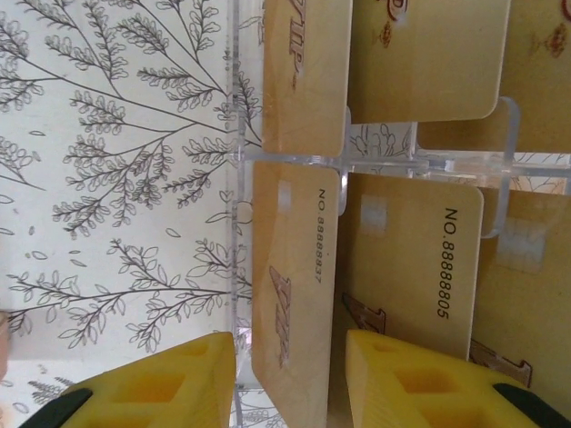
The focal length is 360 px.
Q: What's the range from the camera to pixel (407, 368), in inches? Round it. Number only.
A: 3
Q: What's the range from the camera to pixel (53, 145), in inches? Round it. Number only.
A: 5
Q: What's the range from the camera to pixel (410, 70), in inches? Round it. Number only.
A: 3
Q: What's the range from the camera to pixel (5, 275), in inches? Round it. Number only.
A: 5
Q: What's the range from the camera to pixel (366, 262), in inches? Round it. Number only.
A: 4
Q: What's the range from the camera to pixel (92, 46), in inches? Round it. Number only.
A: 5
